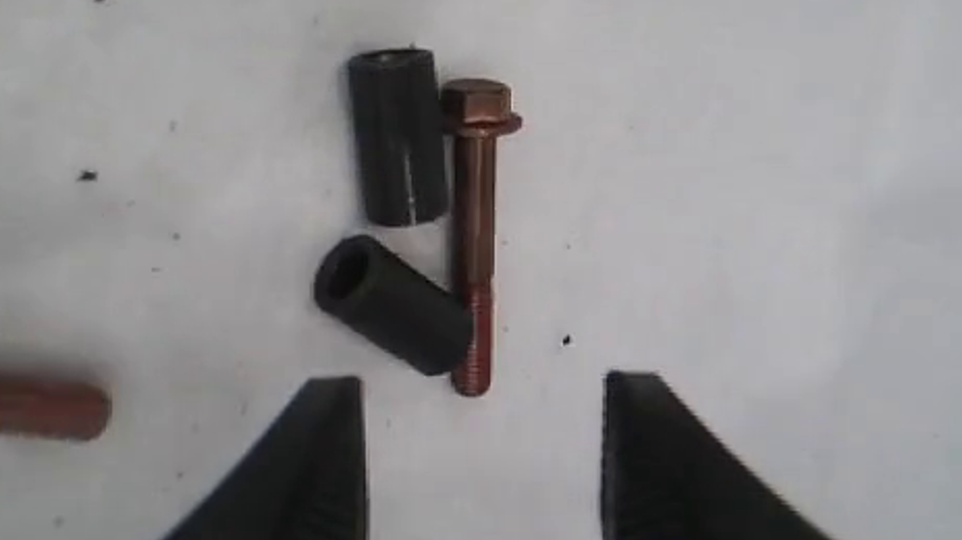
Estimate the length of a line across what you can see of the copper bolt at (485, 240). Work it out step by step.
Real size ≈ 7.1 cm
Edge pixels: (480, 79), (490, 382)
Size in the image = √((490 - 480)² + (382 - 79)²) = 303 px
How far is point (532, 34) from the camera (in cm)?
24.0
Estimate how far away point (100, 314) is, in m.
0.18
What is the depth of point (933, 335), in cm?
40.3
